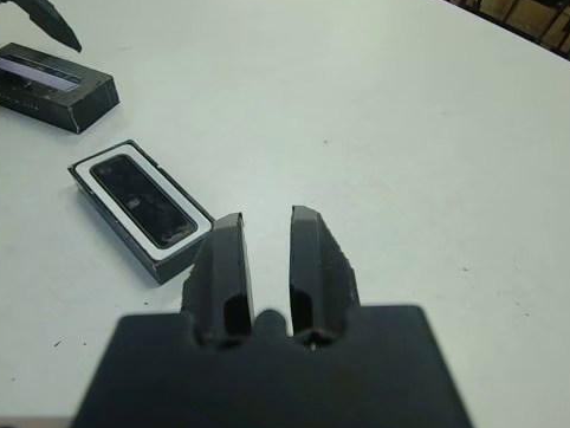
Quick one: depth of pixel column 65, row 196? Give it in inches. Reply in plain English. Estimated at 10.0in.
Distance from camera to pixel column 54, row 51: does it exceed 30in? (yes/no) No
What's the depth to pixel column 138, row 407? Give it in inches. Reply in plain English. About 1.8in.
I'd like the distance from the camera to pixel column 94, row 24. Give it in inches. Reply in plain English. I'd estimate 16.1in.
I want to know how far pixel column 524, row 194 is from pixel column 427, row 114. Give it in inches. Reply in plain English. Straight line: 4.8in.
